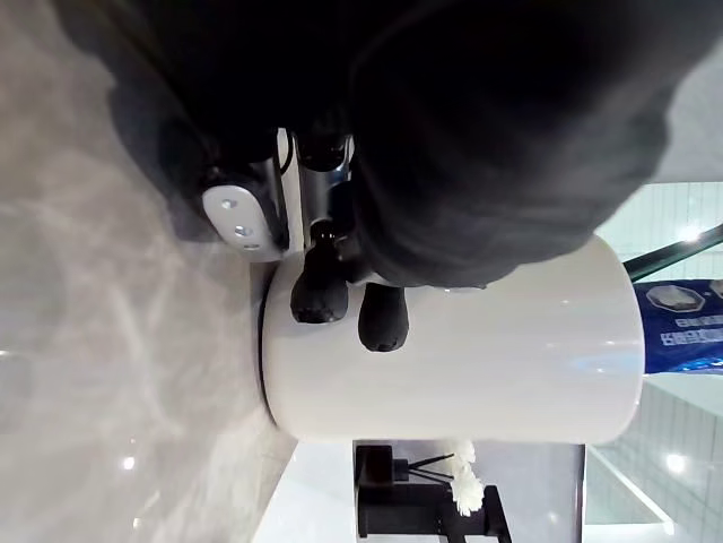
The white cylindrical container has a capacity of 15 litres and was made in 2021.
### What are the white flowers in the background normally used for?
Decorating a room

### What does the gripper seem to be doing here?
Reaching toward a white container

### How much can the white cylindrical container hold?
The white cylindrical container can hold 15 litres.

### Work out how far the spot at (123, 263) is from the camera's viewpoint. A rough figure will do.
77 mm

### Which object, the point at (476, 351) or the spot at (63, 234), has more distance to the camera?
The point at (476, 351)

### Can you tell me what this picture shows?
A sideways view of a black gripper in front of a smooth white cylindrical container, with a shiny blue package at its top end and white flowers in the background.

